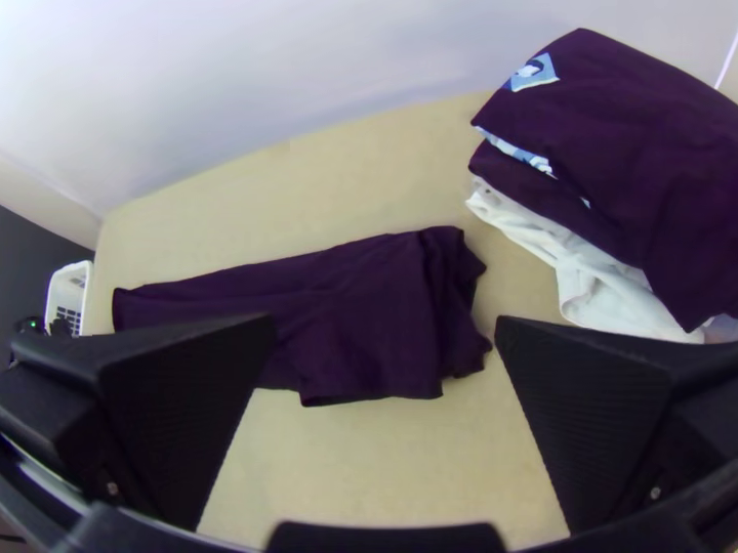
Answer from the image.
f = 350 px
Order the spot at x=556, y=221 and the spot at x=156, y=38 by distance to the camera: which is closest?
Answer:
The spot at x=556, y=221.
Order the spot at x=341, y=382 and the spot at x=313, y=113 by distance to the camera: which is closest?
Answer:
The spot at x=341, y=382.
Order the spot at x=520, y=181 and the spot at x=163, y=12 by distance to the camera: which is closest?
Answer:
The spot at x=520, y=181.
